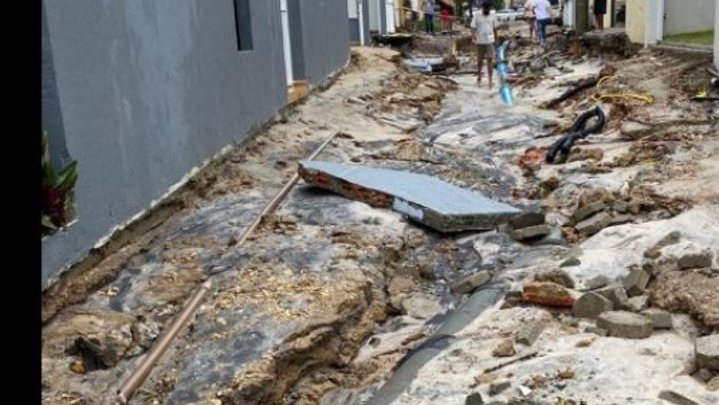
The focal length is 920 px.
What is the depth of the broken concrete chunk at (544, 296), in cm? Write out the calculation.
Edge pixels: (520, 292), (576, 297)
True size ≈ 35.0 cm
Apparent size = √((576 - 520)² + (297 - 292)²) = 56 px
Distance = focal length × true size / apparent size = 920 × 35.0 / 56 = 575.0 cm
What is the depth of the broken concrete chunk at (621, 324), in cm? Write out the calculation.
Edge pixels: (597, 320), (653, 328)
True size ≈ 31.7 cm
Apparent size = √((653 - 597)² + (328 - 320)²) = 57 px
Distance = focal length × true size / apparent size = 920 × 31.7 / 57 = 511.6 cm
